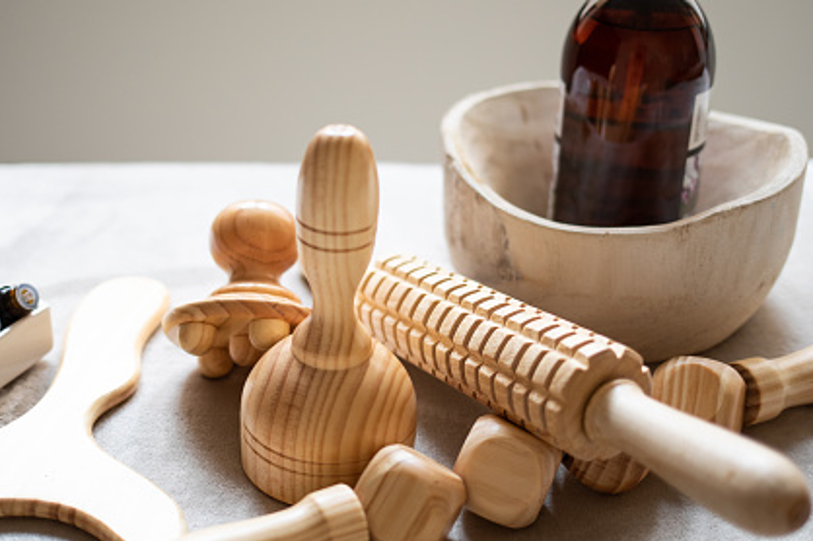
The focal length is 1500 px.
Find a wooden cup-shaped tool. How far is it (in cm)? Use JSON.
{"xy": [331, 345], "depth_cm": 73.7}
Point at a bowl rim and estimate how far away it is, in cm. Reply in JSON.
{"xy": [510, 209], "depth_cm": 83.4}
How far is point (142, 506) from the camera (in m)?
0.734
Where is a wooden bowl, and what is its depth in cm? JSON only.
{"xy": [621, 261], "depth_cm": 81.1}
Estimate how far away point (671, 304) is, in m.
0.832
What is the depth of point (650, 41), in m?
0.846
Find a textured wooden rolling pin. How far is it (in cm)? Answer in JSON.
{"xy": [572, 390], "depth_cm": 69.9}
